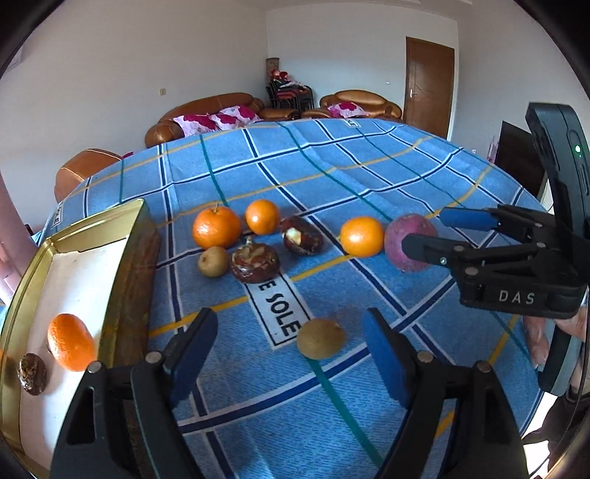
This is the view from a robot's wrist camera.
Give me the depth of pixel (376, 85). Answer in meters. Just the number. 2.865
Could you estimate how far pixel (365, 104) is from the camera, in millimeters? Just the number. 2837
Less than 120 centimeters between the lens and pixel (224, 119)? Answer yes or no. No.
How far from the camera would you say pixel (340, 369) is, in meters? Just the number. 0.124
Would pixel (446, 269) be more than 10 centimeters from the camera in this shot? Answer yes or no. Yes.
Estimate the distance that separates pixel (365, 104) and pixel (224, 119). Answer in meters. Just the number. 2.203
